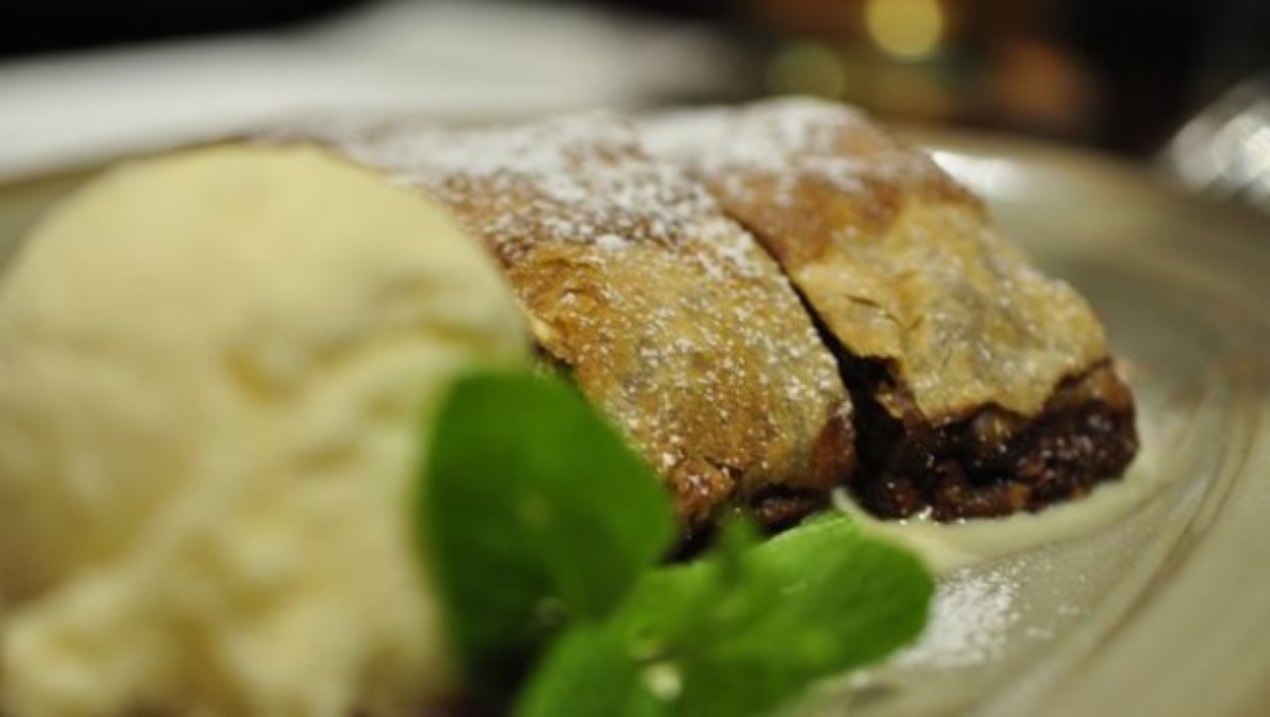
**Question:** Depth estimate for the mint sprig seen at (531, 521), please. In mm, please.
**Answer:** From where the picture was taken, the mint sprig seen at (531, 521) is about 273 mm away.

